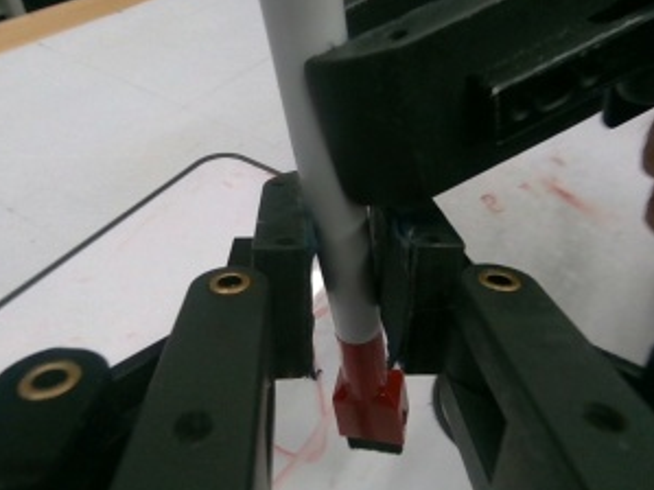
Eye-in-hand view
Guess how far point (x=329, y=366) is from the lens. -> about 17.5cm
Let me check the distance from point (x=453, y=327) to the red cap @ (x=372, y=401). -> about 3.8cm
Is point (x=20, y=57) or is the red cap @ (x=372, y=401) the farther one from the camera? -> point (x=20, y=57)
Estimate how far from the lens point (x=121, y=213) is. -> about 22.9cm
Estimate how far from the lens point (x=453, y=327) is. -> about 7.0cm
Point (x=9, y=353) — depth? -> about 16.9cm
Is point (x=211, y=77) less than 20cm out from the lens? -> no
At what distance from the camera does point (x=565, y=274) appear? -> about 22.4cm
